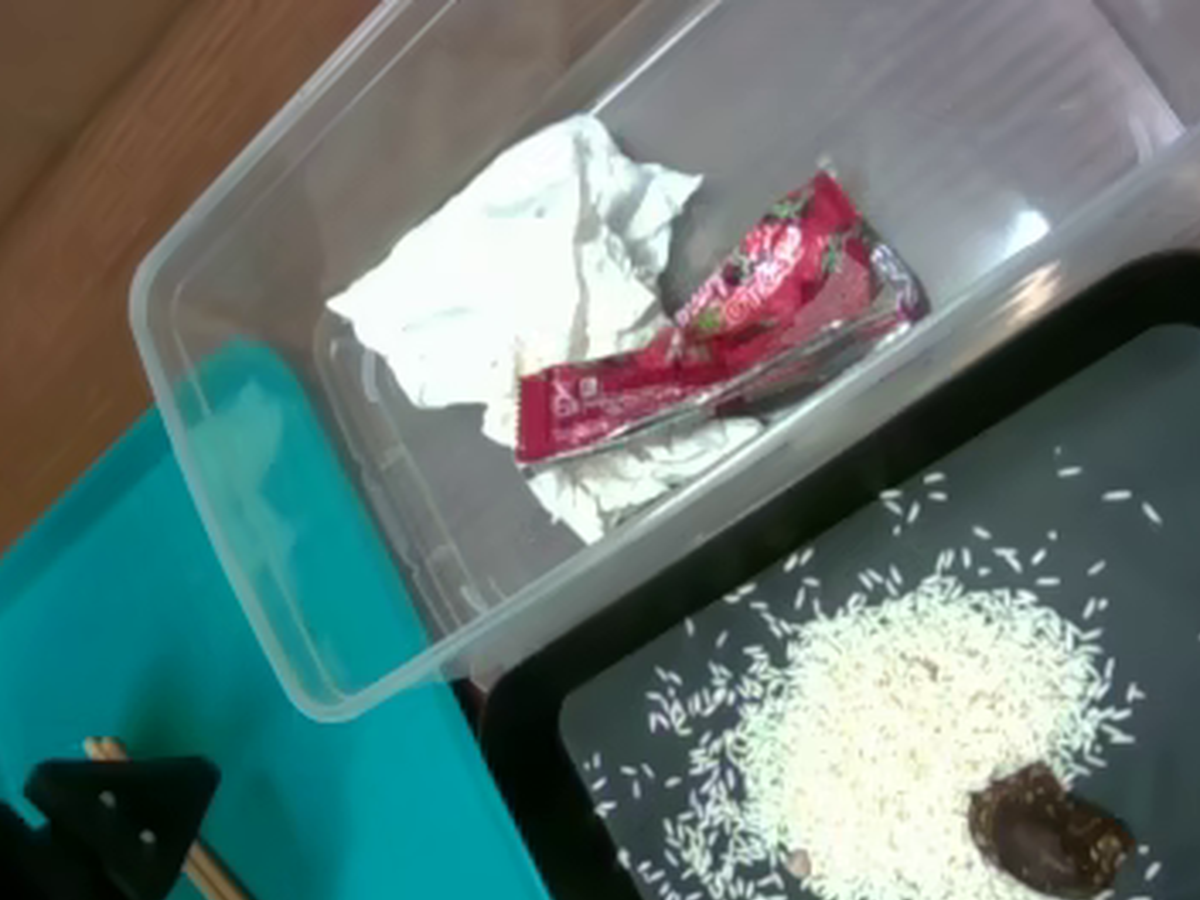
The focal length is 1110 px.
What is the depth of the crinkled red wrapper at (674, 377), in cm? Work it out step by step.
True span ≈ 12.9 cm
Edges: (536, 469), (882, 239)
Apparent span = sqrt((882 - 536)^2 + (469 - 239)^2) = 415 px
Distance from the camera = focal length * true span / apparent span = 1110 * 12.9 / 415 = 34.5 cm
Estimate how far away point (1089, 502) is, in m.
0.325
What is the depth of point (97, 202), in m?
0.563
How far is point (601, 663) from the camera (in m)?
0.410
